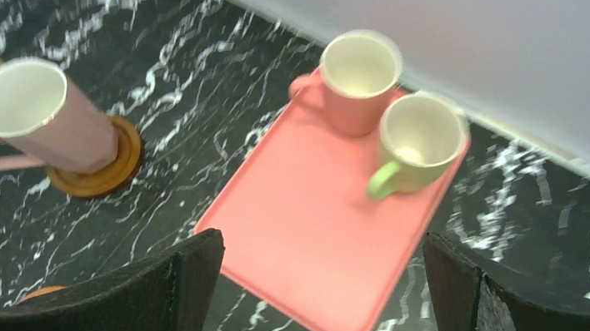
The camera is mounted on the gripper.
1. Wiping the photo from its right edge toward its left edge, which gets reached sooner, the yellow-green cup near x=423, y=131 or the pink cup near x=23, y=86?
the yellow-green cup
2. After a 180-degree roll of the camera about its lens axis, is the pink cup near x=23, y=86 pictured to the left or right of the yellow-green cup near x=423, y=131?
right
